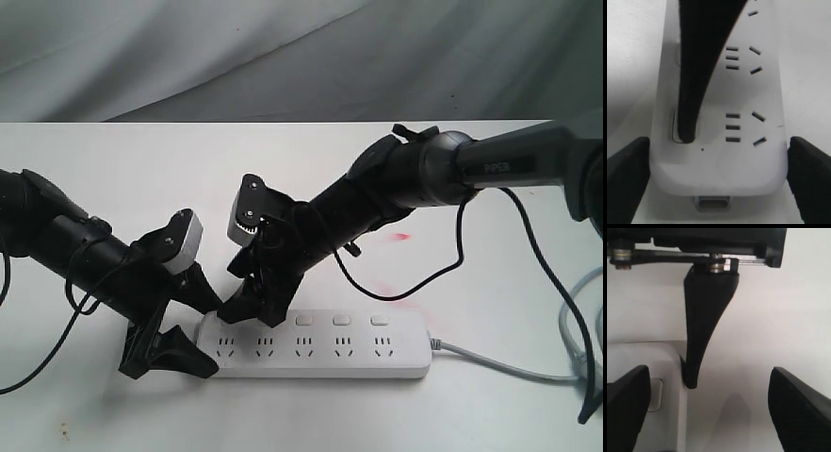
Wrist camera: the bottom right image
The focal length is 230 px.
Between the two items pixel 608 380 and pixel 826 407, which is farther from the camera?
pixel 608 380

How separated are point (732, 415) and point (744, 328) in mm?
62

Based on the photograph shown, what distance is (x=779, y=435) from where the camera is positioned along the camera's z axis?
0.11 meters

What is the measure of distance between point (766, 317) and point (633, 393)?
0.371 feet

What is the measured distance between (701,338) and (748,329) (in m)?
0.06

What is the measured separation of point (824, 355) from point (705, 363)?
0.266 feet

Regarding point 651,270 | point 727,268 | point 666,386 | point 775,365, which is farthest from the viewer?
point 651,270

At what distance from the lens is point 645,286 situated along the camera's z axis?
18.8 centimetres

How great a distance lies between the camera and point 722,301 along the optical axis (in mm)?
106

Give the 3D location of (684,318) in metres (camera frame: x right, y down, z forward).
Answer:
(-0.027, -0.016, 0.176)

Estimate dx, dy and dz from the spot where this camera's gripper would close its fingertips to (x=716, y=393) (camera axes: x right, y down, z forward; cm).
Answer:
(0.3, 0.7, 3.3)

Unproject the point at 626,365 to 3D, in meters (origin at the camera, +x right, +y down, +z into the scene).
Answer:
(-0.055, 0.015, 0.135)

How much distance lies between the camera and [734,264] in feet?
0.34

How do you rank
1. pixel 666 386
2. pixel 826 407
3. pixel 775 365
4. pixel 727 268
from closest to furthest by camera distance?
pixel 826 407 → pixel 727 268 → pixel 666 386 → pixel 775 365

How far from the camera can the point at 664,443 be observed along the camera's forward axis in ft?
0.39

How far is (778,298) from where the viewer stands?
0.18 metres

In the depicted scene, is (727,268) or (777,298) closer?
(727,268)

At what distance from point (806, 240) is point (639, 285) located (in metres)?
0.15

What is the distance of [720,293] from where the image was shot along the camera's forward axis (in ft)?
0.34

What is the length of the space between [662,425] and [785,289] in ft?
0.43

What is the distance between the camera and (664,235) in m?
0.09

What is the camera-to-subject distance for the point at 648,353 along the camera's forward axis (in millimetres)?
138

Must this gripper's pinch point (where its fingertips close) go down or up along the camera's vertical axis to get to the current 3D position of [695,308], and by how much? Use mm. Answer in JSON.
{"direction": "up", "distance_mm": 42}

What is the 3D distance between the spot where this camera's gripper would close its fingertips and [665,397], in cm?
2.6

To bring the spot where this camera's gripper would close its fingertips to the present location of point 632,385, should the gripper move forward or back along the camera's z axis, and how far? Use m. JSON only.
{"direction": "back", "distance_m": 0.026}

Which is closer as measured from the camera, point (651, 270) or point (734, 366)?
point (734, 366)

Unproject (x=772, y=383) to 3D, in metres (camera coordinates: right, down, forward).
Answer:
(0.026, 0.022, 0.118)
